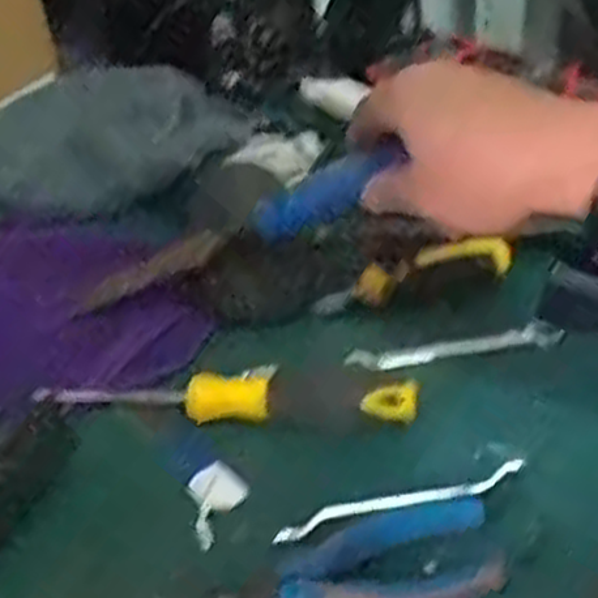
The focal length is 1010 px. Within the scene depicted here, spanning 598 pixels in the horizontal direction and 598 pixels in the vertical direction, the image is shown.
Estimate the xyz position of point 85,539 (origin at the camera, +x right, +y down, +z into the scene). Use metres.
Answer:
(-0.094, 0.107, 0.449)

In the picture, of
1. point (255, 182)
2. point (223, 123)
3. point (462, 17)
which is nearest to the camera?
point (255, 182)

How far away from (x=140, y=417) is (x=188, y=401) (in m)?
0.033

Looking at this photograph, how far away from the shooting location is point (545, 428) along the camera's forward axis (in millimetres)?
470

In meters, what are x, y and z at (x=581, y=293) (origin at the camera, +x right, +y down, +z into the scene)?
(0.116, -0.003, 0.406)

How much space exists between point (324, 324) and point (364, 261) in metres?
0.044

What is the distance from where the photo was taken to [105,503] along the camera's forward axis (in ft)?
1.542

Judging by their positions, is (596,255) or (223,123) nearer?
(596,255)

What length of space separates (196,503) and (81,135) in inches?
13.52

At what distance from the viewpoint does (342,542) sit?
424mm

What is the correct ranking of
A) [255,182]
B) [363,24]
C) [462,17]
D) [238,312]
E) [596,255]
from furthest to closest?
1. [462,17]
2. [363,24]
3. [255,182]
4. [238,312]
5. [596,255]

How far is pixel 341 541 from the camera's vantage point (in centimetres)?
42.5

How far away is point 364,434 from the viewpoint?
0.495 m

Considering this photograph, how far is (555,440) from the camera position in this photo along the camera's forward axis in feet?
1.526

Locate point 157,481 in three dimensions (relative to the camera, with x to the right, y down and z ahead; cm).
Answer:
(-6.8, 8.7, 48.5)

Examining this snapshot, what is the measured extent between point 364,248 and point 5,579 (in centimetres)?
26.6

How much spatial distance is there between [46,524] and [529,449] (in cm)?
22.4

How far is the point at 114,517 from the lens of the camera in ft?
1.516

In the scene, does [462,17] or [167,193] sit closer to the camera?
[167,193]

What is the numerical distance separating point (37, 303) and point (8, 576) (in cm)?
20.1

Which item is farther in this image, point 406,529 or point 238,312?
point 238,312

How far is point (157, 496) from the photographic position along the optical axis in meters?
0.477

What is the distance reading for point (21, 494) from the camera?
0.467m
